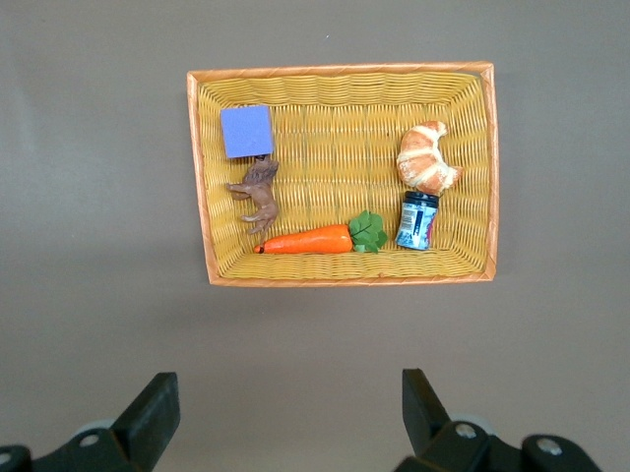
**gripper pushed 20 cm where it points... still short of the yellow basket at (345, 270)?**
yes

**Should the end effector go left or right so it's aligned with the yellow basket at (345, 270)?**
right

